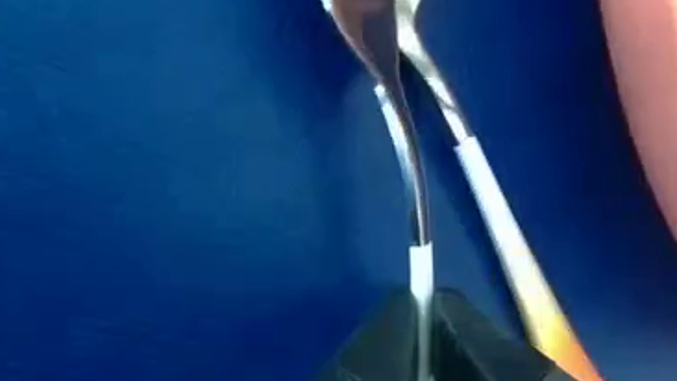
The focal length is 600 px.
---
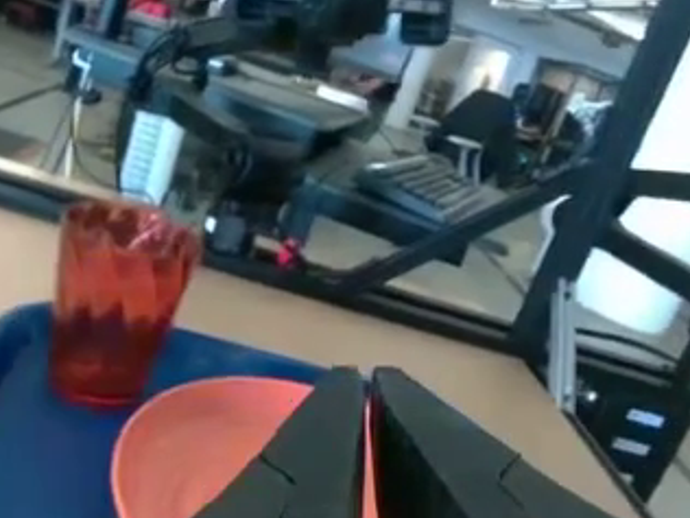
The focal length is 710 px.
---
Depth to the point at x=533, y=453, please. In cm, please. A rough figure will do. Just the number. 70
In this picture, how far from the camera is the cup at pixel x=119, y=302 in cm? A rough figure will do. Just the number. 48
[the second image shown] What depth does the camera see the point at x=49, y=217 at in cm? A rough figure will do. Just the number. 84
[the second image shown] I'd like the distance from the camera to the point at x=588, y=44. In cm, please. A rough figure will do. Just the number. 524
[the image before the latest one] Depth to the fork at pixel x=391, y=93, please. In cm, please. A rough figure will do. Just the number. 10
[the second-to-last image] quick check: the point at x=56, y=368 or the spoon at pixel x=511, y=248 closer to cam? point at x=56, y=368
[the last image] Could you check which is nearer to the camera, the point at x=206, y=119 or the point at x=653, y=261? point at x=206, y=119
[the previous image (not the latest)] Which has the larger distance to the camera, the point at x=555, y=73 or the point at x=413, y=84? point at x=555, y=73
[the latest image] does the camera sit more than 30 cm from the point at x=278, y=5 yes
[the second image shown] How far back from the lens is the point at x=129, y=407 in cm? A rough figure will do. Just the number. 52
